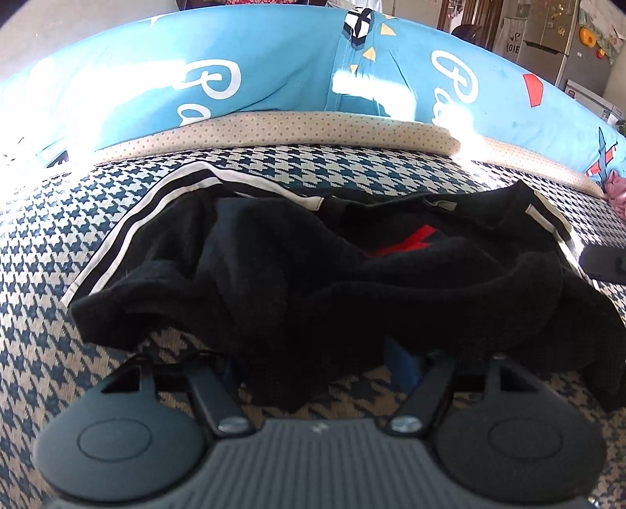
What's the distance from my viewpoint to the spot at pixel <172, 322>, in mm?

159 mm or so.

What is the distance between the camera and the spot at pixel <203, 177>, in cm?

Close to 19.6 cm.

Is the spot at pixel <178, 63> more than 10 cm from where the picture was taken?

Yes

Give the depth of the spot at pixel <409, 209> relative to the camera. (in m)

Maybe 0.207 m.

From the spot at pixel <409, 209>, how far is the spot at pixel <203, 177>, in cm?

They're about 15.5 cm apart.

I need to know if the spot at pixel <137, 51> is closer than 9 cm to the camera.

No

